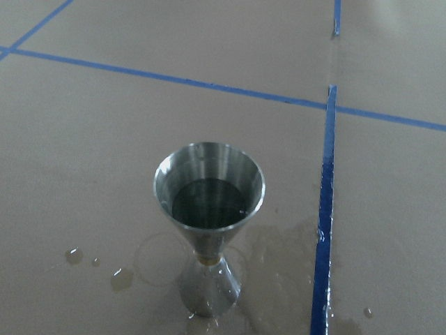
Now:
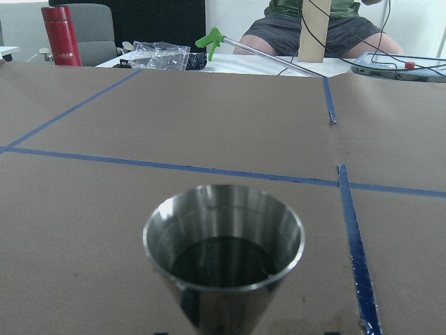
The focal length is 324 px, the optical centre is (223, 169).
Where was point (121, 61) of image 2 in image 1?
out of view
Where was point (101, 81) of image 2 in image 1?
out of view
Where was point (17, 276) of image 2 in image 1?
[46, 181]
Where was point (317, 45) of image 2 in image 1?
out of view
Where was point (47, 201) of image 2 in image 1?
[60, 111]
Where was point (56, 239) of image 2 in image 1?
[73, 149]
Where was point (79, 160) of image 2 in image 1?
[83, 67]
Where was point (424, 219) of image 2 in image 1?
[393, 146]
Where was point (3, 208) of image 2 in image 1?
[21, 116]
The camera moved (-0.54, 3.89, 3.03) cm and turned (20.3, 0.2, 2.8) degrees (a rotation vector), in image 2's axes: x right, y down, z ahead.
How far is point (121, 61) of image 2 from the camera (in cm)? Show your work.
Same point in image 1: out of view, so can't triangulate
Depth ~ 104.6 cm
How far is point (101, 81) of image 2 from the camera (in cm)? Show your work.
Same point in image 1: out of view, so can't triangulate
Depth ~ 66.5 cm
